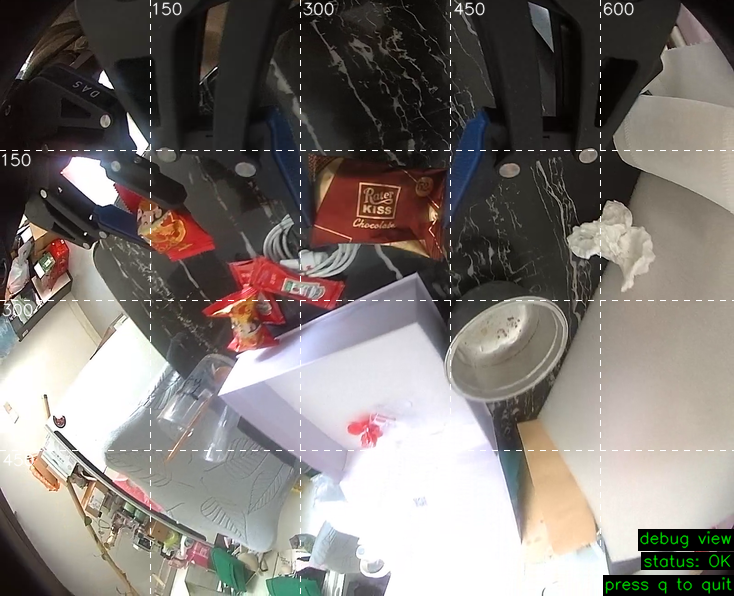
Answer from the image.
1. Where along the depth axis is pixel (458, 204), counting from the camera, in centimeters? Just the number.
9.7
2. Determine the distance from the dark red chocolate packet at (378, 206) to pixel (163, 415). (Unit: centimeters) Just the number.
28.1
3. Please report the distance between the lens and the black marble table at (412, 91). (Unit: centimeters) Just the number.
14.6
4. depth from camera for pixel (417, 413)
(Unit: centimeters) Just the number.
31.5
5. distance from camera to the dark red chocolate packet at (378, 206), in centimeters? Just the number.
11.2
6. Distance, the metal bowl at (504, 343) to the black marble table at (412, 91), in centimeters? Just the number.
22.1
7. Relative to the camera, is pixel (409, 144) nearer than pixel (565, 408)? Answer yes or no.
yes
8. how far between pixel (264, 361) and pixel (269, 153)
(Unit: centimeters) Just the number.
21.7
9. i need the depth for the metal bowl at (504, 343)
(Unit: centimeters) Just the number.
24.0
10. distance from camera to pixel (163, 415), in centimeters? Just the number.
20.6
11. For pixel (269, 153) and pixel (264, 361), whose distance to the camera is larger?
pixel (264, 361)
